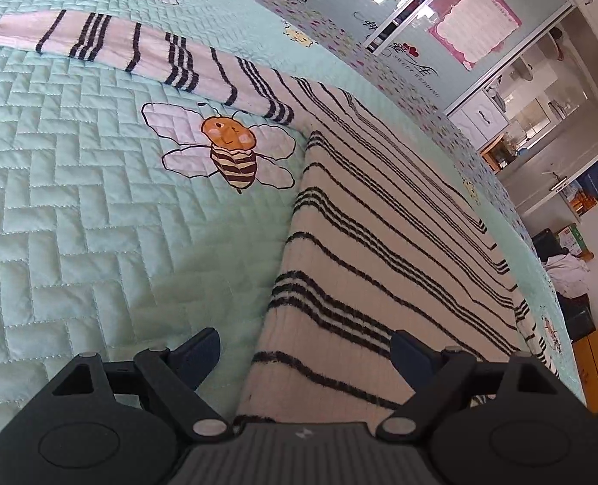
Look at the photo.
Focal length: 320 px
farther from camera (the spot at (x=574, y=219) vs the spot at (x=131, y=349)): spot at (x=574, y=219)
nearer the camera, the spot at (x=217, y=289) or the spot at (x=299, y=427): spot at (x=299, y=427)
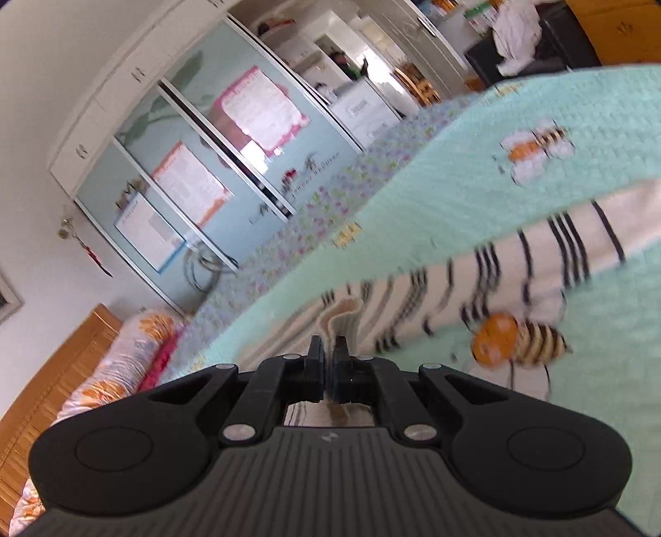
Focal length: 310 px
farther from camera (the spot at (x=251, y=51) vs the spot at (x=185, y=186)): spot at (x=185, y=186)
